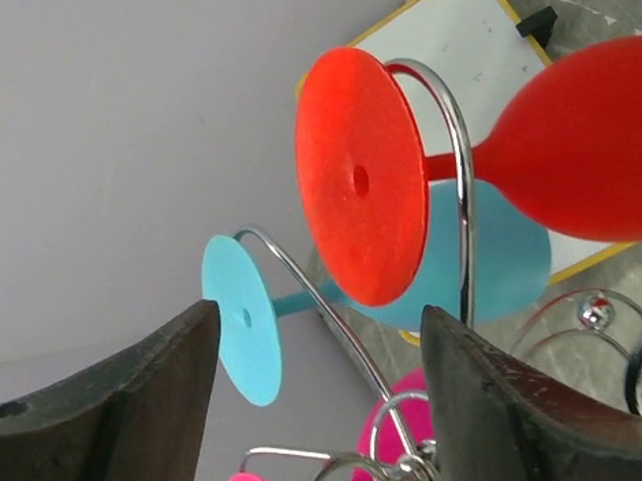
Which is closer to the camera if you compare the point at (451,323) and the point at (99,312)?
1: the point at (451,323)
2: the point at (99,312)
1
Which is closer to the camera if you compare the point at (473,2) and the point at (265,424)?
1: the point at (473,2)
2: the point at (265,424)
1
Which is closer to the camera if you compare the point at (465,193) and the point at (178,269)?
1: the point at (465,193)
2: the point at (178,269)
1
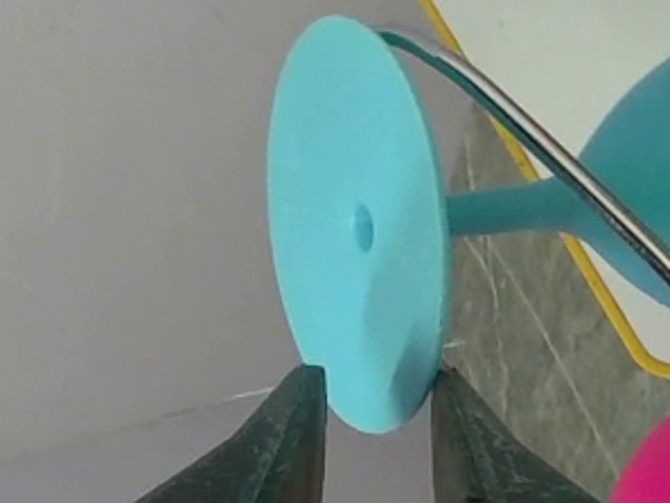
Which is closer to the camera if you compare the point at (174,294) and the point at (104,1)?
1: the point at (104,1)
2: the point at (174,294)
1
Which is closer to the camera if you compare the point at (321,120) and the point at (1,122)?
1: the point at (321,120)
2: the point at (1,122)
1
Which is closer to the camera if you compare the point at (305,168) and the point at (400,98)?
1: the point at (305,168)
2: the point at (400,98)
2
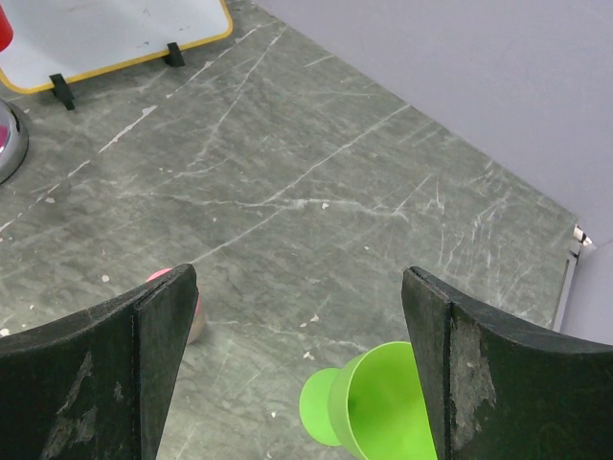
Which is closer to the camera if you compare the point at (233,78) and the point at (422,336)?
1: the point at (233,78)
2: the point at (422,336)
2
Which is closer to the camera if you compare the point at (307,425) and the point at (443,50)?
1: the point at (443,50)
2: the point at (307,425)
2
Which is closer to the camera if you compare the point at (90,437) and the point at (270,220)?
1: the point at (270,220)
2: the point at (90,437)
2
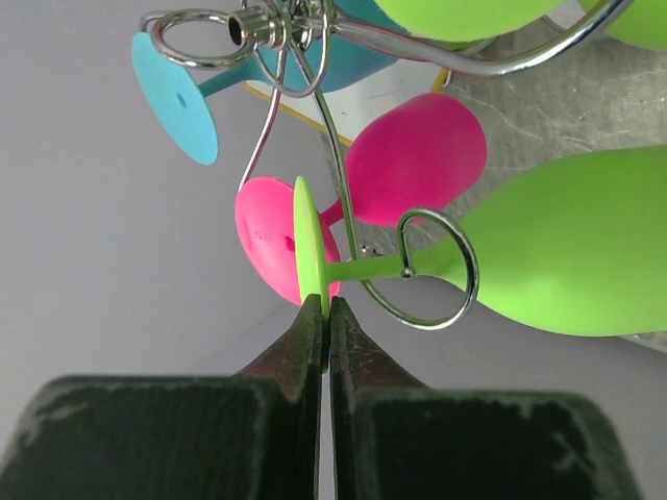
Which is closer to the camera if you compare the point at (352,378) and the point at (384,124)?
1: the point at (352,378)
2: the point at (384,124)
1
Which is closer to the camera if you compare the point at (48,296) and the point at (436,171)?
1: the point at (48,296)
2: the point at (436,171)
2
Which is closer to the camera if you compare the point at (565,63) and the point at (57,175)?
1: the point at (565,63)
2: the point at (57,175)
1
